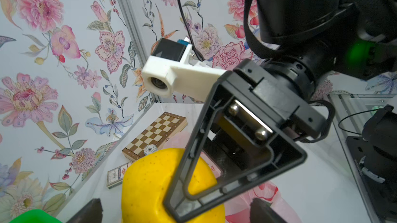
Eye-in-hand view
distance gripper fingertips→the yellow round fruit located at (x=162, y=221) (centimeters)? No need to be exact. Digits only.
1
